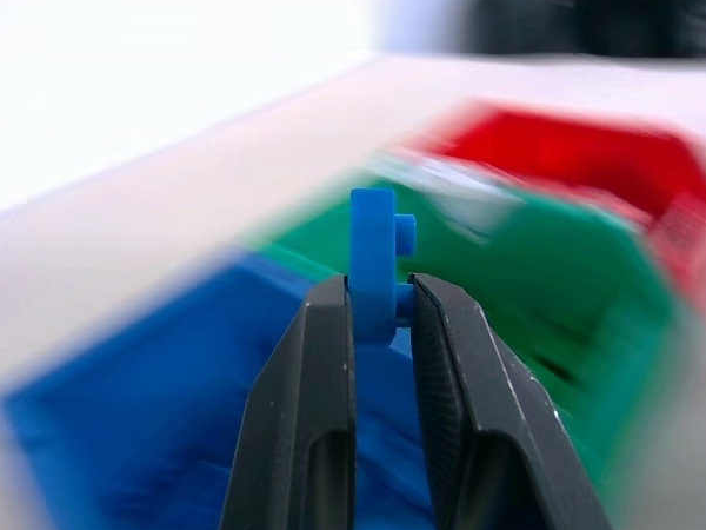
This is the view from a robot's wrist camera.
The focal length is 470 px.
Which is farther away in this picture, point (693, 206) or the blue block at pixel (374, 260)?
point (693, 206)
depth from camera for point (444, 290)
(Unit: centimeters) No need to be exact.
9 centimeters
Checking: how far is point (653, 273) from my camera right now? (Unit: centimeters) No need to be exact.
20 centimeters
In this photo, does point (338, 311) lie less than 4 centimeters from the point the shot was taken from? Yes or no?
no
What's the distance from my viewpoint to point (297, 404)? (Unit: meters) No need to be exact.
0.06 meters
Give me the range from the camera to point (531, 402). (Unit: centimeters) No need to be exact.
6 centimeters
